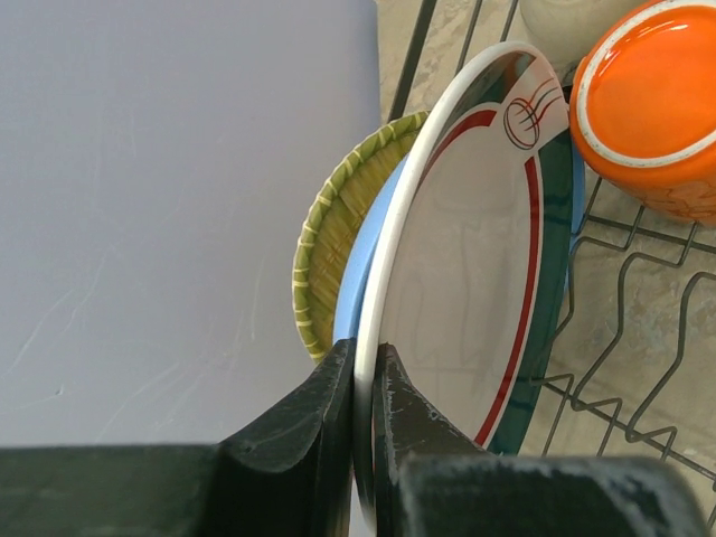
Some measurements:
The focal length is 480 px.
How do the surface at (620, 41) and the surface at (547, 421) compare, which is closer to the camera?
The surface at (620, 41)
Tell me the distance from the viewpoint to the surface at (284, 79).
16.9in
How far from the camera would you say the surface at (143, 248) is?
13.5in
How far away does the surface at (97, 128) sit from the point where this was shot?
13.0in
Now find how far the surface at (284, 79) is from the surface at (68, 415).
12.1in
How far is the surface at (637, 261) from me, looking through this camera?
11.3in
